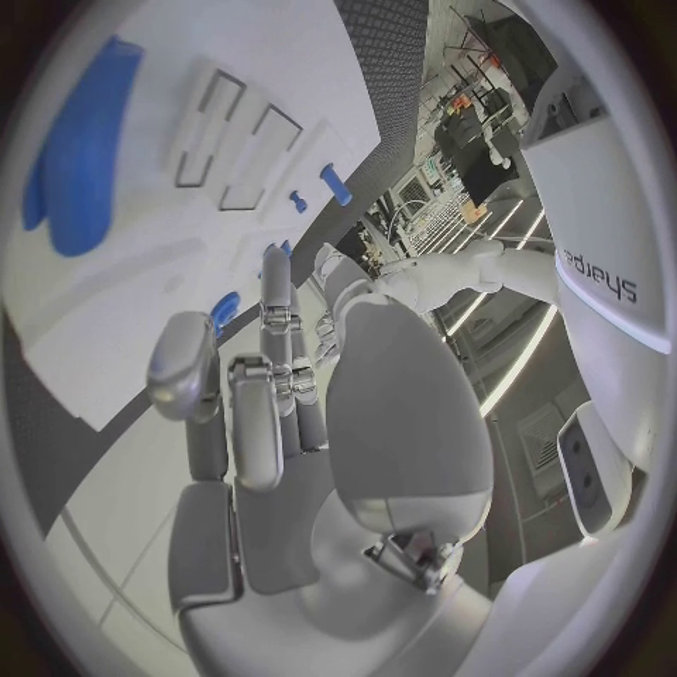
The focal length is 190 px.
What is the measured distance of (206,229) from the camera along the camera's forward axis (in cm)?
13.1

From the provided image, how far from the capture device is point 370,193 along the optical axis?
46.1 centimetres

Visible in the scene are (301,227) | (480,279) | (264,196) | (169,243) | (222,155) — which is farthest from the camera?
(480,279)

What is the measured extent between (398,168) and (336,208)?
9.47 inches

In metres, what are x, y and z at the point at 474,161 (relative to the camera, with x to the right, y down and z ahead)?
(1.830, -1.822, 1.635)

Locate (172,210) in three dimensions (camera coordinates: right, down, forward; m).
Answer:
(-0.105, -0.067, 0.088)

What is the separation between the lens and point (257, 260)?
0.867 ft

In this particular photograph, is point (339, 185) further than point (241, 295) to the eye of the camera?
No

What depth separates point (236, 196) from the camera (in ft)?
0.37

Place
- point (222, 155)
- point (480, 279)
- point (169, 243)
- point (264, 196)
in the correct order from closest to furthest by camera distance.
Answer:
point (222, 155) < point (169, 243) < point (264, 196) < point (480, 279)

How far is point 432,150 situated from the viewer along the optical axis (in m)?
2.04

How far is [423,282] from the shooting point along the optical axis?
367 mm

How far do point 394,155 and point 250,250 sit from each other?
34.9 cm

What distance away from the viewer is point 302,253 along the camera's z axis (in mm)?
456

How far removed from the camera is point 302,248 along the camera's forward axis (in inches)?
16.82

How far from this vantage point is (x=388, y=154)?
0.31 metres

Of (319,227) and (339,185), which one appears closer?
(339,185)

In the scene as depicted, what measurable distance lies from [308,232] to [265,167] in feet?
0.86

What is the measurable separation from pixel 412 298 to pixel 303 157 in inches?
11.65

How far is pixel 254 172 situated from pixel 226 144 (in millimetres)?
34

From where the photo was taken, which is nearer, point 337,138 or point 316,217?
point 337,138

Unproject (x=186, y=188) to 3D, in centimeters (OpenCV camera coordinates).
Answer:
(-9.3, -7.7, 8.6)

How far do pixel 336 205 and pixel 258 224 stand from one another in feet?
0.72
